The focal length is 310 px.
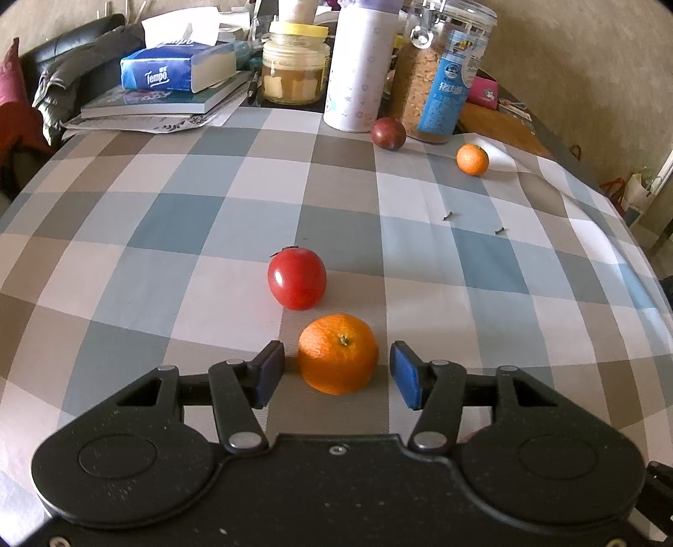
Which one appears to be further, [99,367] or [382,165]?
[382,165]

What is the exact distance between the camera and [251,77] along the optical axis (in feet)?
1.41

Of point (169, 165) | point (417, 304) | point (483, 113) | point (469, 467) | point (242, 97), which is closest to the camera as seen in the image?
point (469, 467)

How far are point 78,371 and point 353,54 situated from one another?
1.207 ft

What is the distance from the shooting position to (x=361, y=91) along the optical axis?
306 millimetres

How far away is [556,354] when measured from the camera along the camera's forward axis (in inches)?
7.68

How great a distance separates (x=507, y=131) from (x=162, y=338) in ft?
1.74

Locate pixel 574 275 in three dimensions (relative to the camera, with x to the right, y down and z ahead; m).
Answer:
(0.242, 0.001, 0.257)

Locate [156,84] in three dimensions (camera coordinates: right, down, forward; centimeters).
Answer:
(-26.2, -27.1, 33.2)

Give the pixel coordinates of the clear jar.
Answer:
(438, 80)

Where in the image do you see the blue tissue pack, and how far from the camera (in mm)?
[177,74], 315 mm

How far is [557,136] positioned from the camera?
134.6 cm

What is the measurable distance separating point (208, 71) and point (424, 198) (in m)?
0.34

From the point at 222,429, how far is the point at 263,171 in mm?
252

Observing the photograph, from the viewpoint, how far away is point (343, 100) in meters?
0.32

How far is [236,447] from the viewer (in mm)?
56

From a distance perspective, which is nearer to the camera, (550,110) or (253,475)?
(253,475)

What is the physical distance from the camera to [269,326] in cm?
18.1

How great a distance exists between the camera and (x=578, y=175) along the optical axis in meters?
0.43
